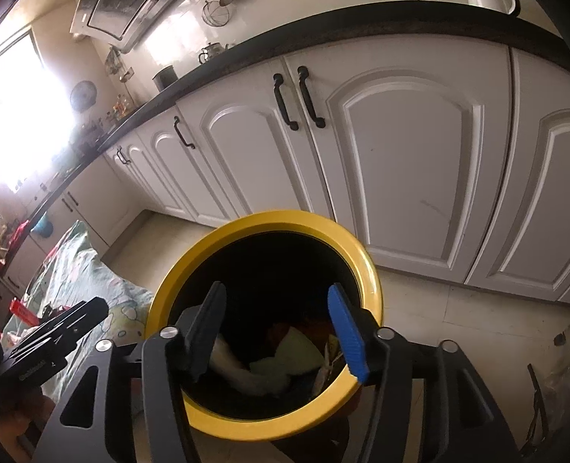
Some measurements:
Operator: Pick the farther one: pixel column 238, row 220 or pixel column 90, row 178. Use a full sentence.
Robot: In terms of distance to the camera, between pixel column 238, row 220 and pixel column 90, row 178 the larger belongs to pixel column 90, row 178.
Operator: How far is pixel column 333, row 62 from me, looking through this camera? Report lengths in millimeters. Use a full sentence.
Robot: From where the picture was taken, pixel column 333, row 62 is about 302 mm away.
Operator: Please report the distance between the lens and pixel column 147, row 238. Report lengths in millimeters. Use a full sentence.
Robot: In camera coordinates, pixel column 147, row 238 has a depth of 1444 mm.
Operator: Estimate how far from the lens pixel column 238, row 35 is. Report lengths in millimeters. Tell me briefly.
Robot: Pixel column 238, row 35 is at a depth of 790 mm.
